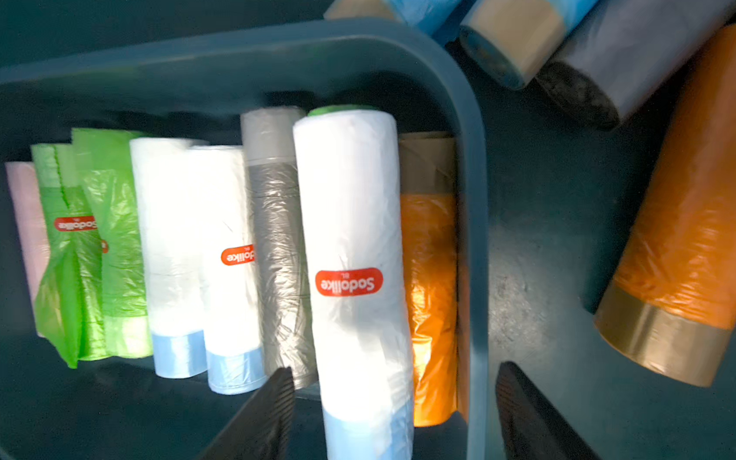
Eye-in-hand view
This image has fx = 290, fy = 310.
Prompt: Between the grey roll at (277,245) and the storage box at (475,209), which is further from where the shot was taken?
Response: grey roll

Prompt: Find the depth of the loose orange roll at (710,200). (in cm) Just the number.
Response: 12.1

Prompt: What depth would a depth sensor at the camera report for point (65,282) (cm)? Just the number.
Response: 21.2

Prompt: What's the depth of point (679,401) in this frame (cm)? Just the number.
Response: 16.9

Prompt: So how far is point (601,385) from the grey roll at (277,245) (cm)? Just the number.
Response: 21.7

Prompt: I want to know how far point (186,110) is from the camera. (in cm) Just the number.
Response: 21.1

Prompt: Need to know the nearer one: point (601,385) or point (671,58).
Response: point (671,58)

